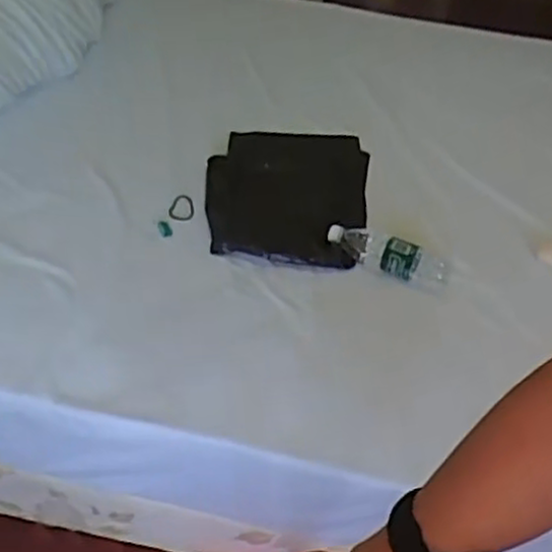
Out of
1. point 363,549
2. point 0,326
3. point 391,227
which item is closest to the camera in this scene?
point 363,549

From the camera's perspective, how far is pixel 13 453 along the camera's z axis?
1.272 metres

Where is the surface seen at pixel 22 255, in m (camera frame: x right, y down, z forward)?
(-0.426, -0.036, 1.288)

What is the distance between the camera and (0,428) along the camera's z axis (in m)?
1.222

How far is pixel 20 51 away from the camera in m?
1.425

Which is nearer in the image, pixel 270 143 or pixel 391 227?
pixel 270 143

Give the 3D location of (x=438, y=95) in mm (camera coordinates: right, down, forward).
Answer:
(354, -391, 1618)

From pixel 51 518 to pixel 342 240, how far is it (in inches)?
29.06

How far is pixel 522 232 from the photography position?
1.705 meters

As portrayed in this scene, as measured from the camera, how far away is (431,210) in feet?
5.465

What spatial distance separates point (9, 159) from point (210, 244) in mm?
410

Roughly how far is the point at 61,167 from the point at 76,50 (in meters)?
0.269

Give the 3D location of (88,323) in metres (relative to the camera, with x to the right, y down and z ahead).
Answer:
(-0.314, 0.078, 1.287)

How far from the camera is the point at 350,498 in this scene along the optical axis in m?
1.140

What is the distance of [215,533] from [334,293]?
450mm

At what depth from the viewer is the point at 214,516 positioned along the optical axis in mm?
1270

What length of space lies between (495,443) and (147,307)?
89.2 cm

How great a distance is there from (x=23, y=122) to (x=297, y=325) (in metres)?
0.650

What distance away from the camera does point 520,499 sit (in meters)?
0.471

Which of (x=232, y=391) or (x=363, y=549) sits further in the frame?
(x=232, y=391)

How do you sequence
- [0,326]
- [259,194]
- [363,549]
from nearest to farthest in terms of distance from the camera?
[363,549]
[0,326]
[259,194]

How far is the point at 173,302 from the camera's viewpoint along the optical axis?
4.276 feet
